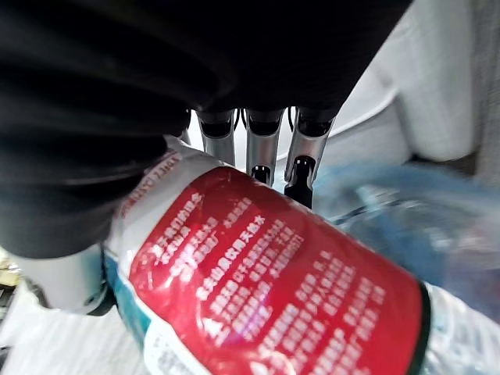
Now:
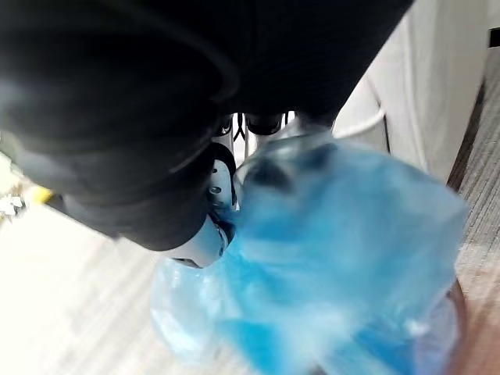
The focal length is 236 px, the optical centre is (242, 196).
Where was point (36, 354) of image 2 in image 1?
out of view
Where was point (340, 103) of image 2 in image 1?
on the gripper
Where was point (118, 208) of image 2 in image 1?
on the gripper
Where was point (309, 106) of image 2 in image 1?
on the gripper
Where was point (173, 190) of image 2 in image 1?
on the gripper
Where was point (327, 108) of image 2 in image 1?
on the gripper
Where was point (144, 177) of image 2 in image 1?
on the gripper
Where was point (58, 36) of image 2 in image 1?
on the gripper
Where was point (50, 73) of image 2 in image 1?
on the gripper
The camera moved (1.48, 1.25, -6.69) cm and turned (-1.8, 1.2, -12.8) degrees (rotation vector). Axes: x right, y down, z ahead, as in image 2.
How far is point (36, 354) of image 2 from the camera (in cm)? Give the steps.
In image 1: out of view, so can't triangulate
Estimated depth: about 99.4 cm
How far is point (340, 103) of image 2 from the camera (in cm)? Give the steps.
In image 1: it moves with the camera, so can't triangulate
Estimated depth: about 7.7 cm
